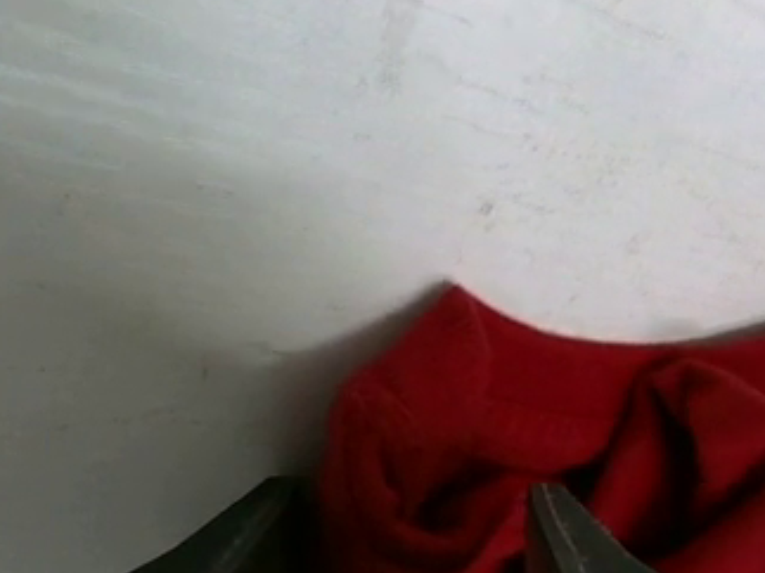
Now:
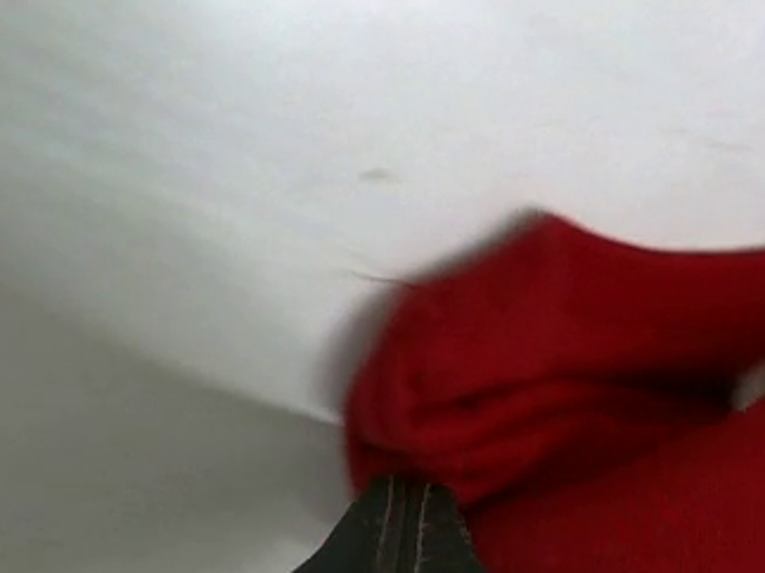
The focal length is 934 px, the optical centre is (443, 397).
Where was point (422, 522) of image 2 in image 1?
on the gripper
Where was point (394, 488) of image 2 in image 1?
on the gripper
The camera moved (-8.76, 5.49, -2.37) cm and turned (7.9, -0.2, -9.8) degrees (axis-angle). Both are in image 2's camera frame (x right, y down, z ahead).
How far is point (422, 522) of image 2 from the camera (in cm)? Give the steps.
In image 1: it moves with the camera, so can't triangulate
Estimated depth ≈ 12.1 cm
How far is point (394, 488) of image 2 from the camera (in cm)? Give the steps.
In image 1: it moves with the camera, so can't triangulate
Estimated depth ≈ 13.9 cm
